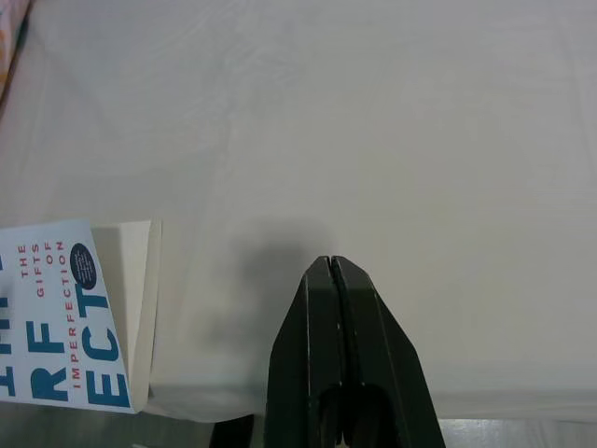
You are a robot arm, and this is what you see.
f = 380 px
[INFO] further back: the surface at [198, 49] or the surface at [313, 178]: surface at [198, 49]
[INFO] Euclidean distance the surface at [539, 406] to the book at pixel [56, 327] (m): 0.341
[INFO] the surface at [59, 397] range from camera (m): 0.291
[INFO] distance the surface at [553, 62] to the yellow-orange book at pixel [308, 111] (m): Not in the image
